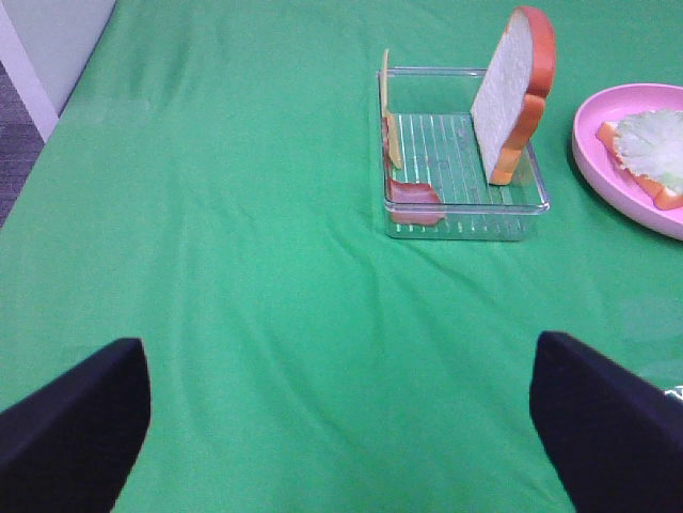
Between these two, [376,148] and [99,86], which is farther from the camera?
[99,86]

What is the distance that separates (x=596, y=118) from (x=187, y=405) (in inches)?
18.78

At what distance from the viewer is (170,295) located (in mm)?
419

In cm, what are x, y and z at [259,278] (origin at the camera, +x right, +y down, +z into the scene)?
(-6.5, 3.7, 43.1)

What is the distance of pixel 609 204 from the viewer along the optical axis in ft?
1.615

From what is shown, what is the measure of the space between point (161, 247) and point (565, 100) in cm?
45.5

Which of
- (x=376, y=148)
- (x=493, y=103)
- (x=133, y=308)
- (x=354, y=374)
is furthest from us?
(x=376, y=148)

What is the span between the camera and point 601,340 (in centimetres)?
40.4

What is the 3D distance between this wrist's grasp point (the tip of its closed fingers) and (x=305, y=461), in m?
0.252

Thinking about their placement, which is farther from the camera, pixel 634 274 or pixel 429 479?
pixel 634 274

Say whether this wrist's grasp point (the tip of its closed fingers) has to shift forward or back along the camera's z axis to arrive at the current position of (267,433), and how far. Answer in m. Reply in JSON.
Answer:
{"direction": "forward", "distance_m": 0.233}

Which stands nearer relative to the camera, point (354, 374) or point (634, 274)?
point (354, 374)

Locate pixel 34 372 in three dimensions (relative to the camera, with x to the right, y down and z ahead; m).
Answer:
(-0.216, 0.099, 0.377)

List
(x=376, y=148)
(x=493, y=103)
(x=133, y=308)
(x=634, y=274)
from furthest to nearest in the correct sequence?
1. (x=376, y=148)
2. (x=493, y=103)
3. (x=634, y=274)
4. (x=133, y=308)

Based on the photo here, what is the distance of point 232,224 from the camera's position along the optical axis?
467 millimetres

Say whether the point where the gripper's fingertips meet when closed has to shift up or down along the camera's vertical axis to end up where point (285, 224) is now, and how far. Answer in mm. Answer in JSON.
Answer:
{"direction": "up", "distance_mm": 39}

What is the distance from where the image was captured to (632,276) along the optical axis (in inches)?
17.39

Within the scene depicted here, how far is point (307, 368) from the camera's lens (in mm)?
383

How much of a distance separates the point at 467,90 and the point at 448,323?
0.892 feet

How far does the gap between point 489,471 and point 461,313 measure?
0.116 m

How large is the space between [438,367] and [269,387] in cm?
12.3

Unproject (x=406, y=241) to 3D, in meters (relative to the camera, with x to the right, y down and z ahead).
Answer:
(0.058, 0.007, 0.460)

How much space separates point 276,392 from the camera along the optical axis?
14.60 inches

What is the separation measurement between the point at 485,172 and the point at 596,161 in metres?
0.109

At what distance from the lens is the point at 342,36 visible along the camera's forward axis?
2.179 ft

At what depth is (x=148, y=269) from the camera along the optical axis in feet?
1.424

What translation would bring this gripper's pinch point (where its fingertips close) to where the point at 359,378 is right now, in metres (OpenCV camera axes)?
(0.014, 0.073, 0.258)
